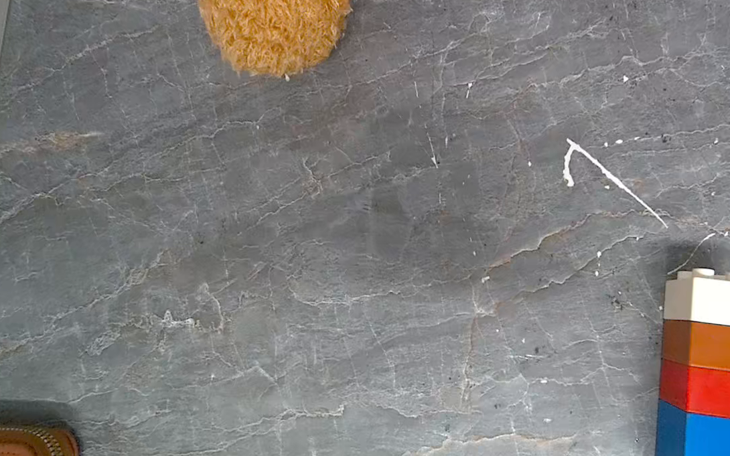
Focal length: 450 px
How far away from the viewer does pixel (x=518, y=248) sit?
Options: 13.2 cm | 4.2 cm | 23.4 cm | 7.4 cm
23.4 cm
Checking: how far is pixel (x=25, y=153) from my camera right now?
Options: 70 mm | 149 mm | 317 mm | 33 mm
317 mm
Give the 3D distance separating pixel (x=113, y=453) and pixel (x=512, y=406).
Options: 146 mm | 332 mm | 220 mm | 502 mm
220 mm
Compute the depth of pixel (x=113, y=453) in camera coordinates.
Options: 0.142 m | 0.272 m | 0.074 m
0.272 m
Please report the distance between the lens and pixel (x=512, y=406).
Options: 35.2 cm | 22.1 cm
22.1 cm
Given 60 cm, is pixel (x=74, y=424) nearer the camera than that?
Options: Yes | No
Yes
